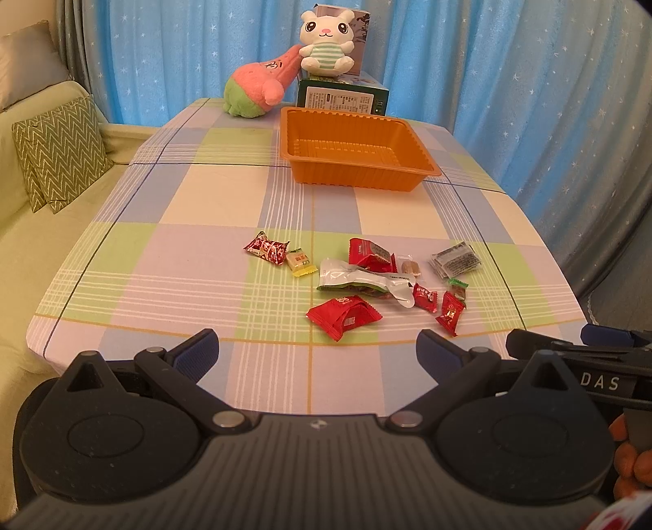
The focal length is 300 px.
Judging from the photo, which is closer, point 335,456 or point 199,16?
point 335,456

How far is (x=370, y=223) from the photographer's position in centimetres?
45.0

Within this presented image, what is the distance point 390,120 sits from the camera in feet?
1.942

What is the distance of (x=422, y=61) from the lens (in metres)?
0.810

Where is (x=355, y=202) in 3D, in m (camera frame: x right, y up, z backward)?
(0.061, 0.089, -0.485)

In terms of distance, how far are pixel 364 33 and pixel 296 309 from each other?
697 millimetres

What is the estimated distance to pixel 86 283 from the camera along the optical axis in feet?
0.981

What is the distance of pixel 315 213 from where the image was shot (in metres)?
0.451

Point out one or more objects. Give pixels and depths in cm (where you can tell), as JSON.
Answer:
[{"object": "zigzag cushion", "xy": [59, 153]}, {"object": "green box", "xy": [342, 95], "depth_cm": 60.6}, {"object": "empty orange tray", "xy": [354, 179], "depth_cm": 49.4}, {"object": "red packet", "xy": [344, 316], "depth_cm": 29.4}, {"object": "dark clear packet", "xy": [456, 259]}, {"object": "white-green pouch", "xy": [358, 281], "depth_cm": 33.2}]

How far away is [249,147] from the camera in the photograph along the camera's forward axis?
1.887 feet

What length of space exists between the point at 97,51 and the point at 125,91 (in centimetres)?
28.1

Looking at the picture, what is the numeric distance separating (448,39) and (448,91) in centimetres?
17.7

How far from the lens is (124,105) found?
109.0 centimetres

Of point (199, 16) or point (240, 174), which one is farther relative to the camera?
point (199, 16)

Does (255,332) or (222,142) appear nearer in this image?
(255,332)

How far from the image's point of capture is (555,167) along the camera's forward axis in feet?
2.847

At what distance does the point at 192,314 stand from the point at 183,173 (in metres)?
0.301

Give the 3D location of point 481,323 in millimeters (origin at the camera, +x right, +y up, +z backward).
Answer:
(205, -83, -336)
